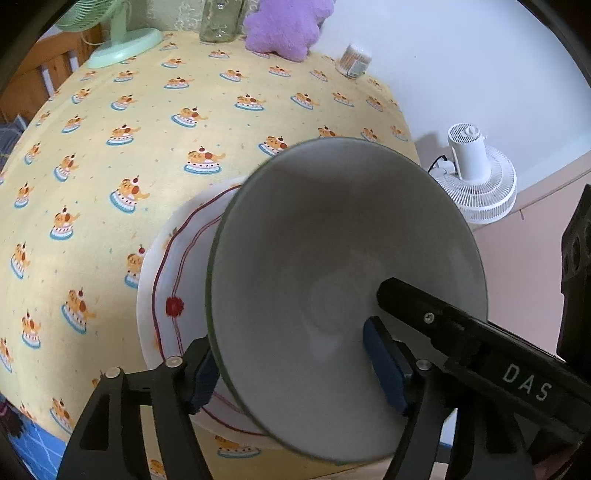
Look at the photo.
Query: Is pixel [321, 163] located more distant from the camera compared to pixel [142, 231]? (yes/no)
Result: no
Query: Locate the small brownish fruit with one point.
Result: small brownish fruit not found
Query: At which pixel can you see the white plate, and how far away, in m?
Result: [173, 280], 0.119 m
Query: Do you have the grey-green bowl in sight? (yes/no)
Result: yes
